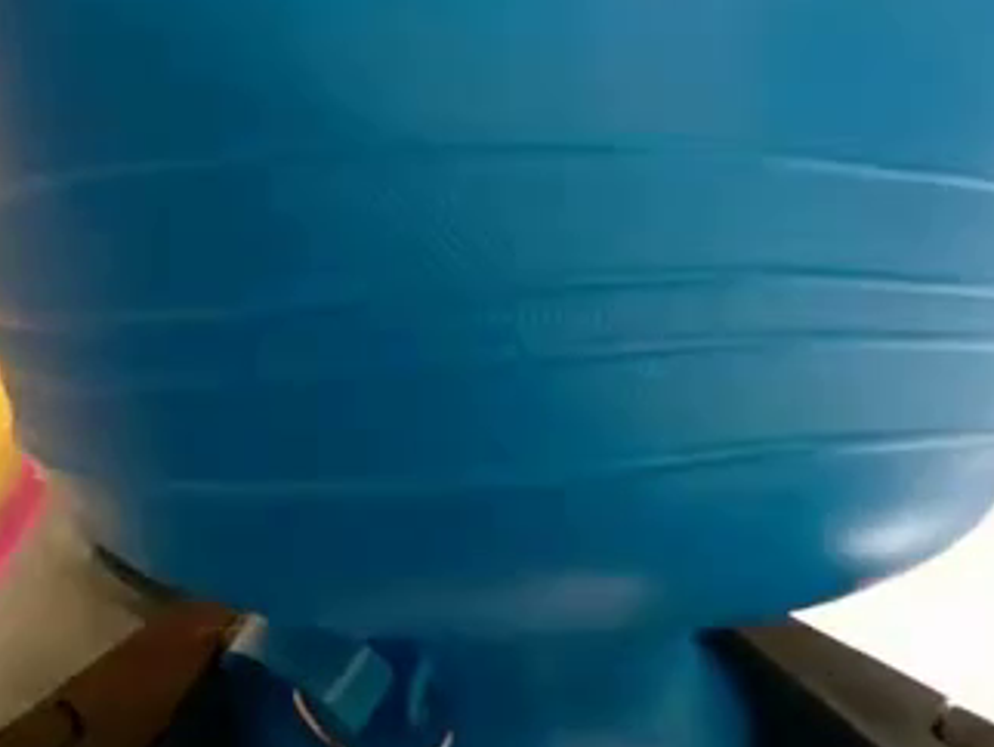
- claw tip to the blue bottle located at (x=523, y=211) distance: 6 cm
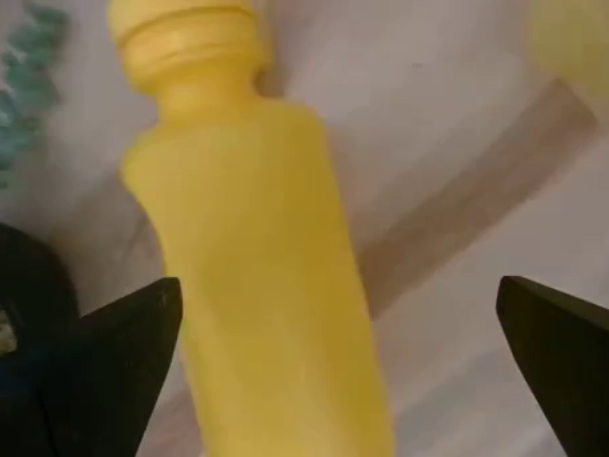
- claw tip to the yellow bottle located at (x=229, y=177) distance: 5 cm
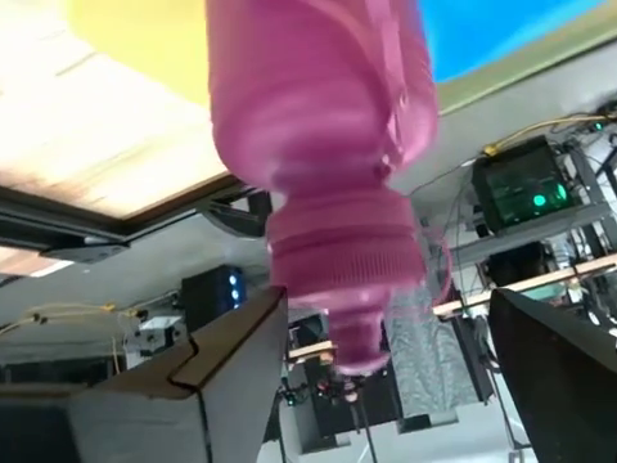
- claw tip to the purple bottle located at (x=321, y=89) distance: 6 cm
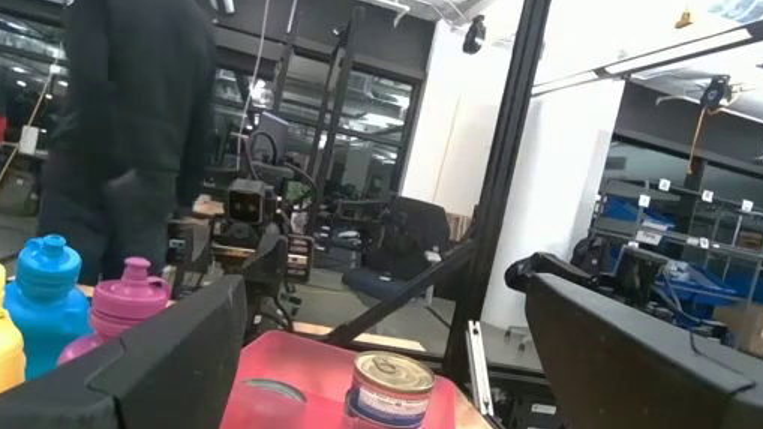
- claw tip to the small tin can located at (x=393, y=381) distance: 40 cm
